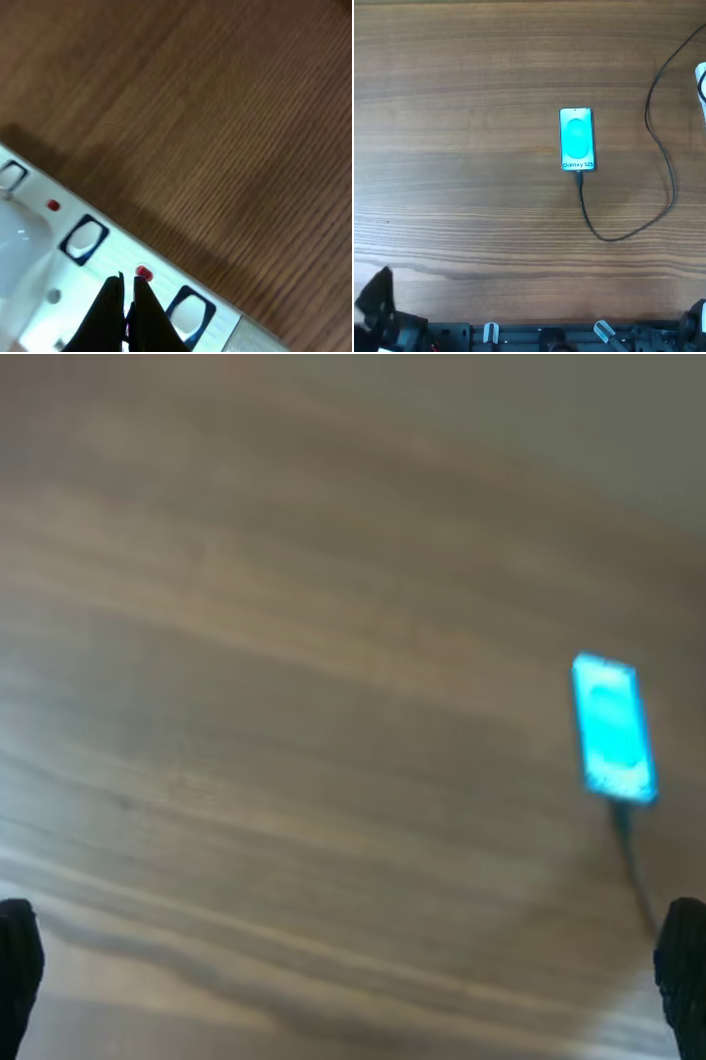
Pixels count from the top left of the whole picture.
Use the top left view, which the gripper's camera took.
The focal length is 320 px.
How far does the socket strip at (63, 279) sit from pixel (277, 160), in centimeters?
11.2 centimeters
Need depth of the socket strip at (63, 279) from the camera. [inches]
5.2 inches
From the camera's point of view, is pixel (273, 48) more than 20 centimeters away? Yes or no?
no
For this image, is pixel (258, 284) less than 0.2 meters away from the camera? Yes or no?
yes
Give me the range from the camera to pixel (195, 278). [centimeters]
15.0 centimeters
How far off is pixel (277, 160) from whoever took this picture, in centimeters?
15.7 centimeters
